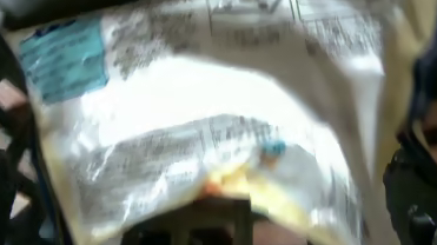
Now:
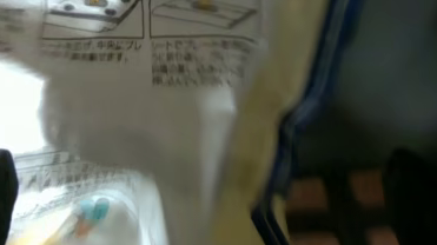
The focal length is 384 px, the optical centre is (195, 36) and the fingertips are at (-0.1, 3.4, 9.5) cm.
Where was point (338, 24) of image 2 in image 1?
out of view
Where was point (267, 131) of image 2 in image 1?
[405, 75]
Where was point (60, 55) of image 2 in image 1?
[232, 45]
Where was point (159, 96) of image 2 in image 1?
[317, 65]
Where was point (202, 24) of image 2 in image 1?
[342, 4]
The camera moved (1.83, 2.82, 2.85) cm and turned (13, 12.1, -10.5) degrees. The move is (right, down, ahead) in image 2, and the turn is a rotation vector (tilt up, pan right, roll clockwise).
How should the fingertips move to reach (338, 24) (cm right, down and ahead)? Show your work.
In image 1: out of view, so can't triangulate
Estimated depth ≈ 12.4 cm
Right of the camera = (x − centre x) × depth / focal length = (338 − 195) × 12.4 / 384 = 4.6 cm
Down from the camera = (y − centre y) × depth / focal length = (24 − 36) × 12.4 / 384 = -0.4 cm
From the fingertips = (right, down, depth) − fingertips = (4.6, -0.4, 12.4) − (-0.1, 3.4, 9.5) = (4.7, -3.8, 2.9) cm
Between the fingers? no
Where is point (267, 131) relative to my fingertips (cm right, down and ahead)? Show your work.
In image 1: (405, 75)
Lens distortion: small
Without the rotation = (405, 75) rotated by (-13, -12.1, 10.5) degrees = (300, 189)
Parallax in y = 189 − 131 = 58 px
Pixels from centre = 189 − 36 = 153 px
Depth = (focal length × move down − pixels from centre × move ahead) / parallax = (384 × 2.82 − 153 × 2.85) / 58 = (1082.88 − 436.05) / 58 = 646.83 / 58 = 11.2 cm
Right of the camera = (x − centre x) × depth / focal length = (267 − 195) × 11.2 / 384 = 2.1 cm
Down from the camera = (y − centre y) × depth / focal length = (131 − 36) × 11.2 / 384 = 2.8 cm
From the fingertips = (right, down, depth) − fingertips = (2.1, 2.8, 11.2) − (-0.1, 3.4, 9.5) = (2.2, -0.6, 1.7) cm
Between the fingers? no
